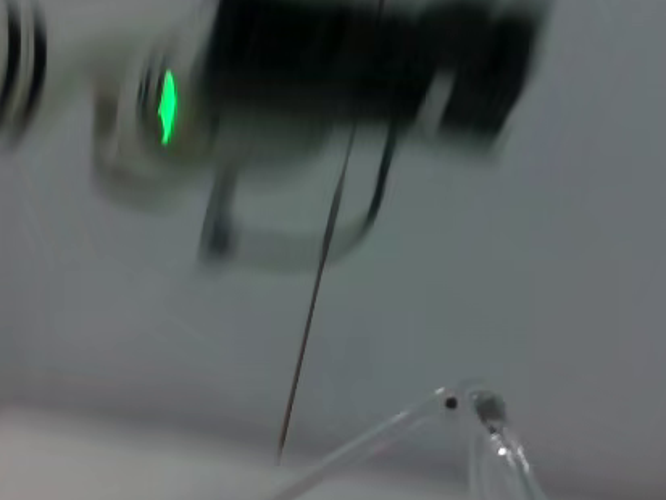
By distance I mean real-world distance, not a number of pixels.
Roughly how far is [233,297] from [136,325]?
0.08 meters

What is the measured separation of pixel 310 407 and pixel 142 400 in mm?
136

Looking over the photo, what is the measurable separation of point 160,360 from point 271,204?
15.7 centimetres

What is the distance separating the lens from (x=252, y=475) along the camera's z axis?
0.78 m

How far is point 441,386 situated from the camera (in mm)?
814

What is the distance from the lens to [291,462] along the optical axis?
2.670 feet

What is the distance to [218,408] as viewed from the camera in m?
0.80

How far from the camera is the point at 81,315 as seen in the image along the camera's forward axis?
76.0cm

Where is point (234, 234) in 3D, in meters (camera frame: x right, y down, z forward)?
(-0.076, -0.012, 0.753)

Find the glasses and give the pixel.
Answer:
[502, 470]

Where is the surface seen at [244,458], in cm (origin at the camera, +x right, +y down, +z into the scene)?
(-7.2, 17.0, 79.7)

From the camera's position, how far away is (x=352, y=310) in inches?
31.05

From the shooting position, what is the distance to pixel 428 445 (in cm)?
83.2

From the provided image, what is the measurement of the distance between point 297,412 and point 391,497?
4.08 inches

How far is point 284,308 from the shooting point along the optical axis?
2.558 ft
